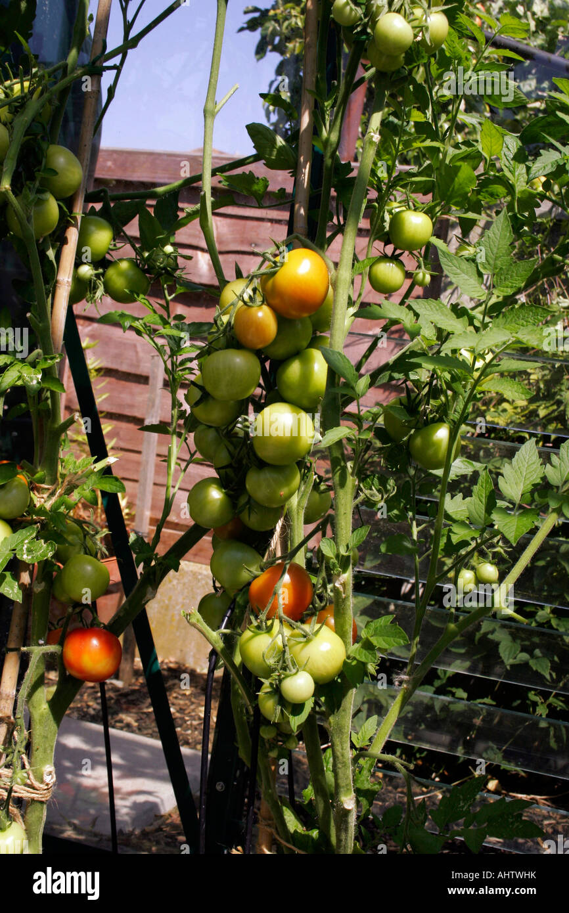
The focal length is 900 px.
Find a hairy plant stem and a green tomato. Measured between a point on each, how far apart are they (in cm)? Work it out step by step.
Hairy plant stem: pixel (344, 482), depth: about 87.0 cm
Green tomato: pixel (303, 379), depth: about 85.3 cm
Difference across the image: about 10.6 cm
Depth difference = 87.0 - 85.3 = 1.7 cm
Straight-line distance = sqrt(difference across the image^2 + depth difference^2) = sqrt(10.6^2 + 1.7^2) = 10.7 cm
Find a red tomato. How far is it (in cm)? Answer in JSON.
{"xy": [297, 284], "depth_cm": 81.4}
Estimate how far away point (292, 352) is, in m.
0.869
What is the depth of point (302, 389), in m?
0.854
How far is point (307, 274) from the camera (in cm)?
81.6
